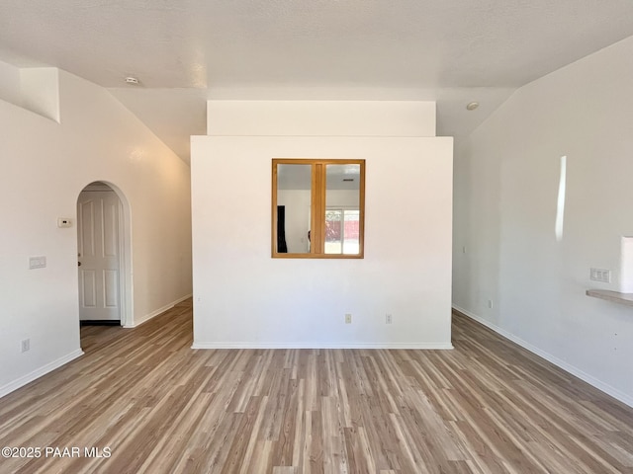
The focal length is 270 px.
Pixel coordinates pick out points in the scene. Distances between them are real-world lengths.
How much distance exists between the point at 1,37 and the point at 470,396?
194 inches

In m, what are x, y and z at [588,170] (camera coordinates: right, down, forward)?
(2.54, -0.62, 2.56)

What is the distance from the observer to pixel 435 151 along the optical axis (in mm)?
3242

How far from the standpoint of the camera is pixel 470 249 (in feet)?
14.2

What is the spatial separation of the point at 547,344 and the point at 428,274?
1.39m

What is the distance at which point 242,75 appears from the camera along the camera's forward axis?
2.83 m

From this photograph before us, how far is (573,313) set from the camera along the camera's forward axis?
2.70 m

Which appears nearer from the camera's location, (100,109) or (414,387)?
(414,387)

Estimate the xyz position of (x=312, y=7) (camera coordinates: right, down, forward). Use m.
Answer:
(-0.03, -1.63, 1.95)

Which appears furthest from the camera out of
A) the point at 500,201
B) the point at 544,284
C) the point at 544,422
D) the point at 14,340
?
the point at 500,201

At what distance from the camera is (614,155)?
2355 millimetres

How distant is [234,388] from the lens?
244cm

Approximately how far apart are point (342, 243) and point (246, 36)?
221 centimetres

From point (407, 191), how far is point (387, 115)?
3.18 ft

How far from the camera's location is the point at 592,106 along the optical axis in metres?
2.52

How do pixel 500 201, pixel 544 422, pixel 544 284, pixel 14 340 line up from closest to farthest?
pixel 544 422 < pixel 14 340 < pixel 544 284 < pixel 500 201

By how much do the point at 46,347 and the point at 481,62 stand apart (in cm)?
504

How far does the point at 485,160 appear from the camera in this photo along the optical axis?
13.0ft

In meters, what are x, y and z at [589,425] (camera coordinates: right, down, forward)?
(1.98, 1.36, 1.99)

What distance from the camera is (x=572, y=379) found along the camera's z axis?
2.58 m

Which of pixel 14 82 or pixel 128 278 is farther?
pixel 128 278

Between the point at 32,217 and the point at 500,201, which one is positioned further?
the point at 500,201

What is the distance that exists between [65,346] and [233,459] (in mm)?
2464
